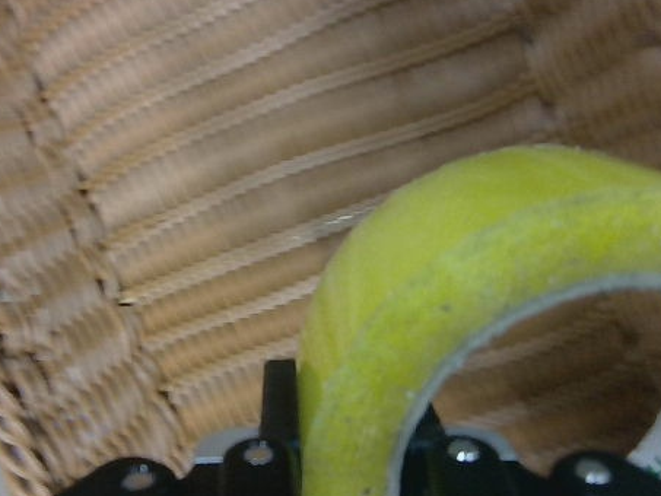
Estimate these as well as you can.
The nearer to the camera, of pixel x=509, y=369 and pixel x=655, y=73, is pixel x=655, y=73.
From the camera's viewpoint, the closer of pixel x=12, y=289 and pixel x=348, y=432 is pixel x=348, y=432.
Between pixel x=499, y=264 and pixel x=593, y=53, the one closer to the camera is pixel x=499, y=264.
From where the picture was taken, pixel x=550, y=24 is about 9.3 in away.
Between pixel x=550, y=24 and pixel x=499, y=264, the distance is 6.0 in.
